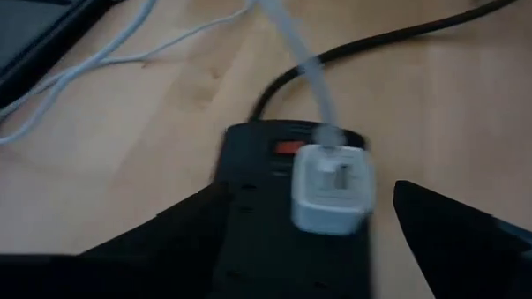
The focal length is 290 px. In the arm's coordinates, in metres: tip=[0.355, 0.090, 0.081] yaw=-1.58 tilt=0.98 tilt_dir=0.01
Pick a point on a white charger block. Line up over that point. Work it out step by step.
White charger block: at (333, 189)
Going straight down, the gripper lands at: (310, 204)
Error right in the picture ≈ 0.010 m
Error up in the picture ≈ 0.006 m
Picture right, in the arm's axes = (cos(yaw), sin(yaw)) = (cos(-1.58), sin(-1.58)) = (-0.009, -1.000)
Picture up, in the arm's axes = (-sin(yaw), cos(yaw)) = (1.000, -0.009)
Move = error right × picture right + error up × picture up = 0.010 × (-0.009, -1.000) + 0.006 × (1.000, -0.009) = (0.006, -0.010) m
New position = tip + move = (0.355, 0.090) + (0.006, -0.010) = (0.361, 0.080) m
Distance to move = √(0.006² + (-0.010)²) = 0.012 m
Lined up already (within 0.02 m)? 0.012 < 0.02, so yes
